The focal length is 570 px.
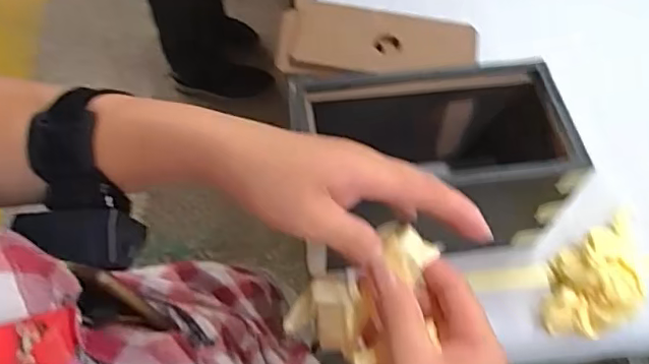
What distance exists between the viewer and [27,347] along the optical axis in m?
0.23

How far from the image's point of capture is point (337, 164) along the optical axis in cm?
28.8

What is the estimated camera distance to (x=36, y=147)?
309 millimetres

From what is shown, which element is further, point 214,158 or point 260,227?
point 260,227

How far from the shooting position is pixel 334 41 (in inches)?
24.31

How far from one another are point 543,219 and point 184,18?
1.01 m

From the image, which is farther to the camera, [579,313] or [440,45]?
[440,45]

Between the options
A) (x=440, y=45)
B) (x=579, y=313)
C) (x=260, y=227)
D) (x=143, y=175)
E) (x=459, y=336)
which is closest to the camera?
(x=459, y=336)

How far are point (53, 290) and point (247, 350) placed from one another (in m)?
0.25

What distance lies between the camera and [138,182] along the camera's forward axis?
1.068ft

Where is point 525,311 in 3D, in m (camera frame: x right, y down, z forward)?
(0.179, 0.115, 0.501)

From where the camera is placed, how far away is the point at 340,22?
62.4cm

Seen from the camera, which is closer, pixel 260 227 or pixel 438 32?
pixel 438 32

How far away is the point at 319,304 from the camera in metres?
0.50

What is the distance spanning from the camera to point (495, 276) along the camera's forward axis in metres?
0.52

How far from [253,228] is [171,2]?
20.57 inches

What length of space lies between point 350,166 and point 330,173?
0.01 meters

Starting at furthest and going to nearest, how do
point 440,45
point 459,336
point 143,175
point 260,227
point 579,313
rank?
point 260,227, point 440,45, point 579,313, point 143,175, point 459,336

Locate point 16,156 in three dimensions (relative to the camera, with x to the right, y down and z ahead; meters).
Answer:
(-0.172, -0.015, 0.328)

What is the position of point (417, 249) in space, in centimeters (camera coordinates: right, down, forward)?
(4.9, 3.5, 29.7)

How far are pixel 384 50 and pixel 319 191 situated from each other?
36.1 cm

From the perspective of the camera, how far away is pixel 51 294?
0.27 m

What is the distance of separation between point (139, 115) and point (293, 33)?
1.135 ft
